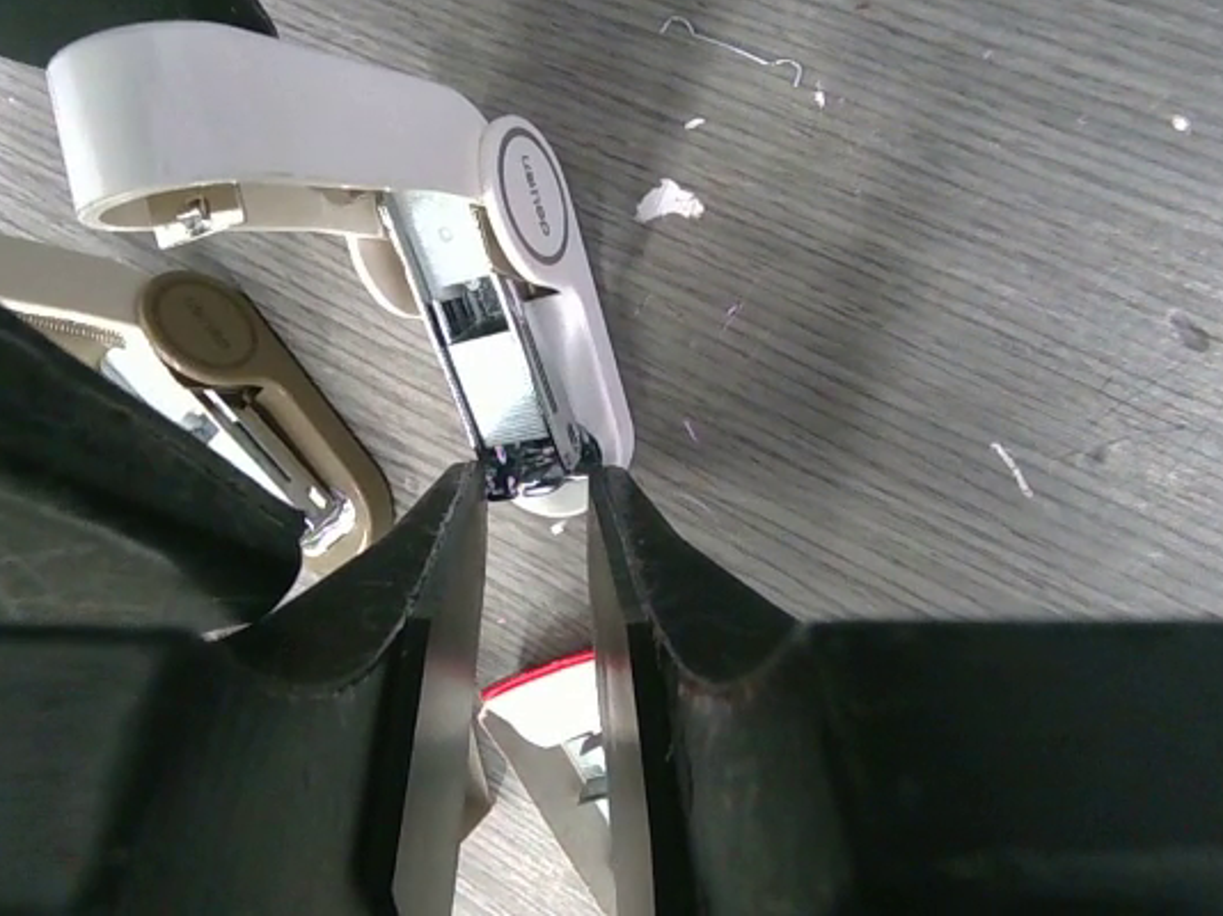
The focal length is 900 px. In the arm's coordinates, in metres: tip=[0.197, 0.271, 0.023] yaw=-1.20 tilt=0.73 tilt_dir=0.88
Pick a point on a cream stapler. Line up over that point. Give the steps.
Cream stapler: at (198, 127)
Spot straight below the gripper: (535, 484)
Offset right in the picture ≈ -0.006 m
Offset up in the picture ≈ 0.056 m
Picture right, in the arm's axes = (cos(yaw), sin(yaw)) = (cos(-1.20), sin(-1.20)) = (0.362, -0.932)
Picture up, in the arm's axes = (-sin(yaw), cos(yaw)) = (0.932, 0.362)
Move = offset right × picture right + offset up × picture up = -0.006 × (0.362, -0.932) + 0.056 × (0.932, 0.362) = (0.050, 0.026) m
New position = tip + move = (0.197, 0.271) + (0.050, 0.026) = (0.247, 0.297) m
Distance to move = √(0.050² + 0.026²) = 0.056 m
Lined up before the move (within 0.02 m)? 0.056 ≥ 0.02, so no
